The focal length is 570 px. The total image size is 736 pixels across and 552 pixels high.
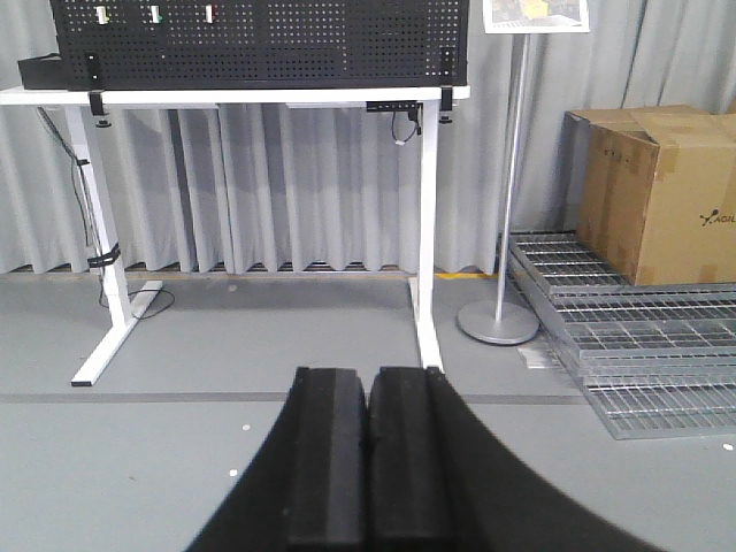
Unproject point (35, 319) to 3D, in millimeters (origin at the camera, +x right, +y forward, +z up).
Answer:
(-1198, 2075, -218)

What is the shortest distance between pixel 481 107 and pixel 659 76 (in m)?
0.724

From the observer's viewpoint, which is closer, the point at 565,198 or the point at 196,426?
the point at 196,426

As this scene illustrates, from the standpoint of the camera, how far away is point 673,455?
141.5cm

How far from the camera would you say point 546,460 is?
140.6 cm

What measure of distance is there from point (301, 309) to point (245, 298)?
249 mm

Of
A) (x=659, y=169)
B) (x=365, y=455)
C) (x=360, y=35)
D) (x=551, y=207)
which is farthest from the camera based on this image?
(x=551, y=207)

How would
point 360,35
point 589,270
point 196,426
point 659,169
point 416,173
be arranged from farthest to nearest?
point 416,173 > point 589,270 > point 659,169 > point 196,426 > point 360,35

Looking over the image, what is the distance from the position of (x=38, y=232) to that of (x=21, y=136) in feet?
1.280

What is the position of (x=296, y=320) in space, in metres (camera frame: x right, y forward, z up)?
(-0.258, 2.058, -0.223)

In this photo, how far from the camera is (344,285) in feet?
7.619

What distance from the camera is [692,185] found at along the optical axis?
66.40 inches

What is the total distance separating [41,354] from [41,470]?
56.8 centimetres

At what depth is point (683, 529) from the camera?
1209mm

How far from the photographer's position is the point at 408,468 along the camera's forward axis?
0.090 metres

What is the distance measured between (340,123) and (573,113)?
0.905 metres

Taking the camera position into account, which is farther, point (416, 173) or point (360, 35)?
point (416, 173)

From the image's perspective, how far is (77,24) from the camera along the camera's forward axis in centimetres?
136.7

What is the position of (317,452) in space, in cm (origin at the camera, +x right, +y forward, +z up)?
(-0.8, 9.1, -3.1)

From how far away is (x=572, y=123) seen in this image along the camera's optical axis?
2303mm

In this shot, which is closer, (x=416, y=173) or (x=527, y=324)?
(x=527, y=324)

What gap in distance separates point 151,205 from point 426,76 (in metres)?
1.362

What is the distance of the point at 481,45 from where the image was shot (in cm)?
204.8
